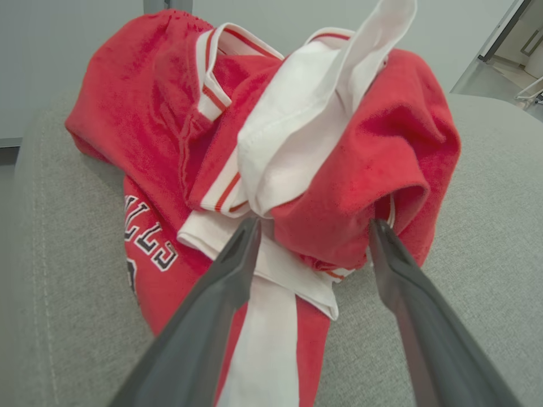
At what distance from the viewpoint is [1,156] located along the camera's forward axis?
624 mm

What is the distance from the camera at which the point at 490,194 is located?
11.85 inches

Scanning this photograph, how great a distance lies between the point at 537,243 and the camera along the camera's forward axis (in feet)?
0.86

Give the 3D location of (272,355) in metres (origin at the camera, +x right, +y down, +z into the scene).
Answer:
(0.000, 0.067, 0.123)

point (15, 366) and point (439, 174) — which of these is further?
point (15, 366)

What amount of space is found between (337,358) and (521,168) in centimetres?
43.9

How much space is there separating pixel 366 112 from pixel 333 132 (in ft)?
0.07

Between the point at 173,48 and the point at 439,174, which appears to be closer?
the point at 439,174

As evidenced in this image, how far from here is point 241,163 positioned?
0.408 feet

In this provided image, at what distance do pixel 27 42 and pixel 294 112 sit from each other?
0.57 m

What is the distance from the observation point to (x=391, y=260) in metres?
0.08

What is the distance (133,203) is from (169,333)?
103mm

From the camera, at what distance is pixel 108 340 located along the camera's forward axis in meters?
0.15

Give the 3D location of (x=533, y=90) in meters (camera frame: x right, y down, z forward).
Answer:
(2.830, -1.240, 2.627)

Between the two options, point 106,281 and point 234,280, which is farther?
point 106,281

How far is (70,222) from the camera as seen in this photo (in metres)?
0.20

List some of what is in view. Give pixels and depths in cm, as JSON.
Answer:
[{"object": "seat", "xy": [508, 226], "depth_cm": 26.7}, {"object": "clothing", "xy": [337, 169], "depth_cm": 9.8}]

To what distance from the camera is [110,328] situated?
156 mm
